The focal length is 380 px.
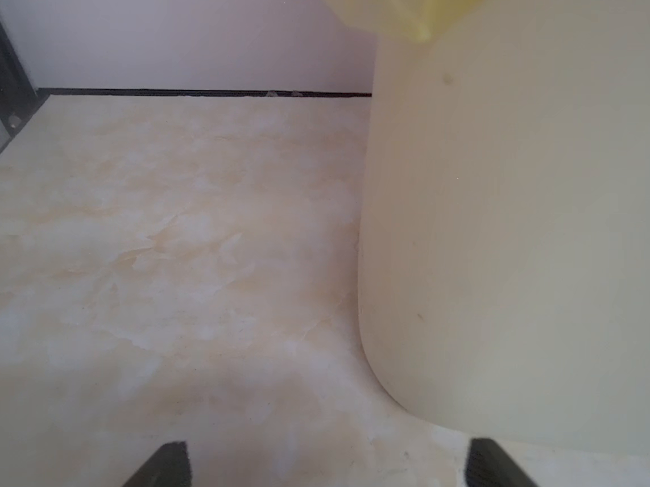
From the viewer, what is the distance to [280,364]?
201 mm

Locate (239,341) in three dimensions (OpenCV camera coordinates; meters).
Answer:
(-0.047, 0.050, 0.209)

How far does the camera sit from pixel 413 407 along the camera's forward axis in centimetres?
17.7

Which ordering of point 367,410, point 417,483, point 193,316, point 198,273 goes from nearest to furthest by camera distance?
point 417,483
point 367,410
point 193,316
point 198,273

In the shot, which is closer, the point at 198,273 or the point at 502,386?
the point at 502,386

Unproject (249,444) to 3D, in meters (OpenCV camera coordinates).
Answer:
(-0.035, 0.086, 0.174)

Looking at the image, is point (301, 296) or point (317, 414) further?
point (301, 296)

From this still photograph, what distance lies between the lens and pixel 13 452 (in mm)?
166

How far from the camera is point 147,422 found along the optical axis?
0.18 meters

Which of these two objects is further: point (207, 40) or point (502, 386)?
point (207, 40)

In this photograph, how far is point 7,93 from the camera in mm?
374

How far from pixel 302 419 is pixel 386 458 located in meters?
0.04

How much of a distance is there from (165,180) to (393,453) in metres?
0.24

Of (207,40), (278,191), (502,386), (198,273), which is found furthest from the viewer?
(207,40)

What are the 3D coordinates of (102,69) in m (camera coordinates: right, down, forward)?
(-0.232, -0.169, 0.397)

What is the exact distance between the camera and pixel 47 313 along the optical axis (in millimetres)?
213

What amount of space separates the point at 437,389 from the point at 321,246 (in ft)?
0.42

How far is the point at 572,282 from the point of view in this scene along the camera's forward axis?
92 mm

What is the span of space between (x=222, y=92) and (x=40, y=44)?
17.6 cm

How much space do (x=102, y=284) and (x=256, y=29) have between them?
27.9 centimetres

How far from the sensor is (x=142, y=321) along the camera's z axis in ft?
0.70

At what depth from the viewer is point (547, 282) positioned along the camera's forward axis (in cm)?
9.5

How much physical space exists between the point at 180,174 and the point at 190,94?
0.501 feet
